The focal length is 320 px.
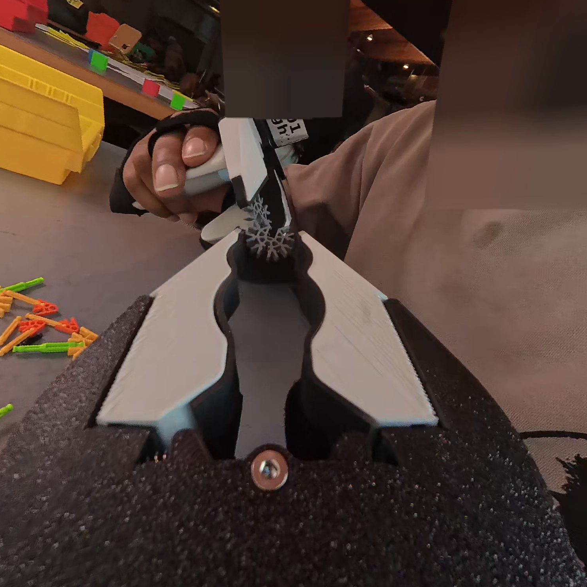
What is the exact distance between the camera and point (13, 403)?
0.558 feet

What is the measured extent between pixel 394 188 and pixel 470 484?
317mm

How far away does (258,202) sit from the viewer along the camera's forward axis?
14.9 centimetres

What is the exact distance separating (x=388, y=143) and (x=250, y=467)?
383mm

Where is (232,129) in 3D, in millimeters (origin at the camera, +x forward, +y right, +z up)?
(153, -32, 85)

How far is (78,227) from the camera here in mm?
325

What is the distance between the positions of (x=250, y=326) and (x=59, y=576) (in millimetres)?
291

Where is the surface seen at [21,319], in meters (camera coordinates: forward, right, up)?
(0.209, -0.188, -0.017)

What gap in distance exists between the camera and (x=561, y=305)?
213mm

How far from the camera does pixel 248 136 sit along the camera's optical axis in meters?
0.153

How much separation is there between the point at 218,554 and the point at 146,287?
293 mm

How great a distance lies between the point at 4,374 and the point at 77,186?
31.4 centimetres

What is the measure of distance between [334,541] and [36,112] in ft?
1.503

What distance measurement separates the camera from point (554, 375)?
0.207 metres

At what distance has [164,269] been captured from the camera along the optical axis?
0.340m

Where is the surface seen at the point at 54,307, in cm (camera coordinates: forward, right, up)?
(22.6, -17.8, -0.9)

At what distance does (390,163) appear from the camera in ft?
1.134

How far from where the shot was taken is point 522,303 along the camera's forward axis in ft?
0.751
